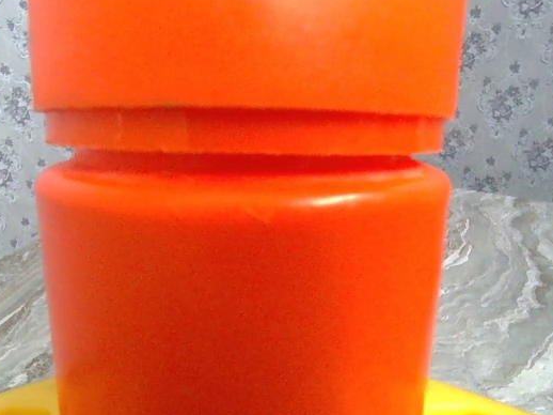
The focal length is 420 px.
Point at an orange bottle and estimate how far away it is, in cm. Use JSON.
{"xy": [242, 219], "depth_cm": 4.2}
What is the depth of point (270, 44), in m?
0.039
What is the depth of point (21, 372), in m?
0.393
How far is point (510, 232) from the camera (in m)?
0.486
